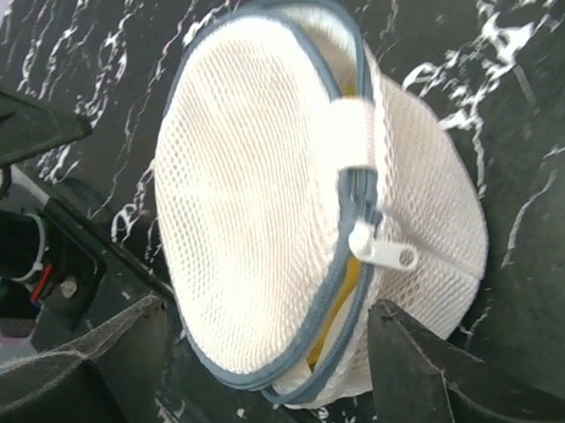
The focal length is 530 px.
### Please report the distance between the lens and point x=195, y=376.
Approximately 37.4 centimetres.

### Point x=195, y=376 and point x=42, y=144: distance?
About 18.8 centimetres apart.

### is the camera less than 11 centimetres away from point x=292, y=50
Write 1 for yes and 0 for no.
0

